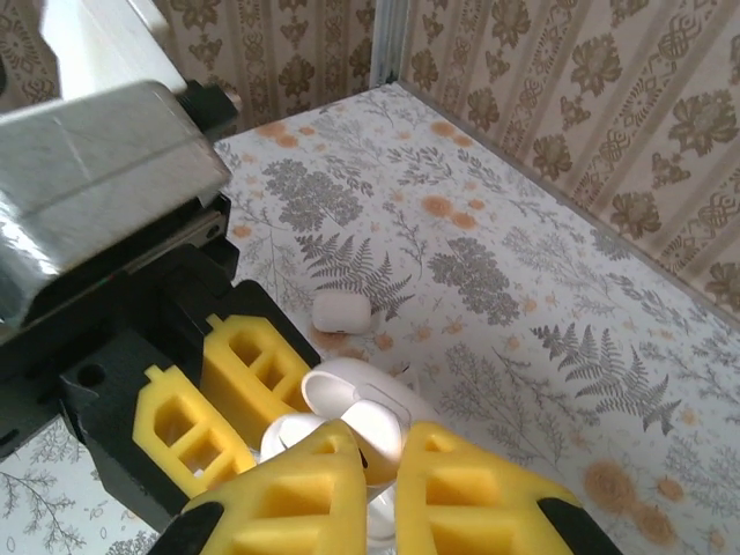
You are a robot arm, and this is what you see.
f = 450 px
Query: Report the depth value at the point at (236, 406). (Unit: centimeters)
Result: 14.0
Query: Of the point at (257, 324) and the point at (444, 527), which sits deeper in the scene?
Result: point at (257, 324)
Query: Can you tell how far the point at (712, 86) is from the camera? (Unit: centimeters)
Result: 46.7
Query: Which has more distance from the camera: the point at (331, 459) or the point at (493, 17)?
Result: point at (493, 17)
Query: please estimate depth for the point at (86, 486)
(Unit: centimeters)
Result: 35.9
